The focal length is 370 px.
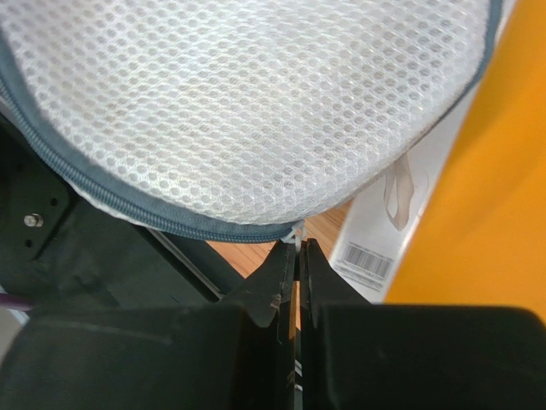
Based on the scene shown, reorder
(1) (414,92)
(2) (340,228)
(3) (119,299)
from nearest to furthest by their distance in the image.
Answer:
1. (1) (414,92)
2. (2) (340,228)
3. (3) (119,299)

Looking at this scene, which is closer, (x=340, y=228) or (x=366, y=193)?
(x=366, y=193)

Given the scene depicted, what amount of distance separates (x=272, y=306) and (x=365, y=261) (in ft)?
0.408

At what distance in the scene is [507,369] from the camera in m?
0.029

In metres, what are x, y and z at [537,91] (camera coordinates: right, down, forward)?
(0.128, -0.054, 0.166)

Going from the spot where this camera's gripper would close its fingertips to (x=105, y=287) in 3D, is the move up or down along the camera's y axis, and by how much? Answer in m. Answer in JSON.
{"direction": "down", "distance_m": 0.043}

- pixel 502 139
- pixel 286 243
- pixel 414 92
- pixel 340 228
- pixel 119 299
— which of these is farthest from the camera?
pixel 119 299

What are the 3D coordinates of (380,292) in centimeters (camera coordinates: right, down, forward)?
(5.8, 4.6, 19.1)

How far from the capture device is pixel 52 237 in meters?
0.285

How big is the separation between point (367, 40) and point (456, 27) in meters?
0.027

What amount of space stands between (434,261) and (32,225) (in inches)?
11.06

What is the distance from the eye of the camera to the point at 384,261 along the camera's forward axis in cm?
19.0

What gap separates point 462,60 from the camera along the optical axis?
0.108 metres

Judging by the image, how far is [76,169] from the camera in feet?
0.377

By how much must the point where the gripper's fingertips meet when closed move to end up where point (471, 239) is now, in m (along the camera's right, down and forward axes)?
(0.089, 0.001, 0.027)

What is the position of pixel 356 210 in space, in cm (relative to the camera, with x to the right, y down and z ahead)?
(4.5, 0.3, 19.4)

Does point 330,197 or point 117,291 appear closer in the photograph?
point 330,197

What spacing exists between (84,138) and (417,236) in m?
0.153

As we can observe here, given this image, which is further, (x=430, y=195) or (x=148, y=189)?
(x=430, y=195)

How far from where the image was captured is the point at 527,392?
0.028m

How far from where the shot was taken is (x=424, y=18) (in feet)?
0.360

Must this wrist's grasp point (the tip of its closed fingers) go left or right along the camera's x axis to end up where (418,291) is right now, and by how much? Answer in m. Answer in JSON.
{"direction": "right", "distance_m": 0.065}

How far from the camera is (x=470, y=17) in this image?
10.6 cm

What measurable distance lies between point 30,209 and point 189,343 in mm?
306

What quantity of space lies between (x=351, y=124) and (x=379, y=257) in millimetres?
98

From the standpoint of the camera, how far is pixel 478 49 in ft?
0.350

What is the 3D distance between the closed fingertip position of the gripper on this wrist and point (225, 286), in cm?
11.5
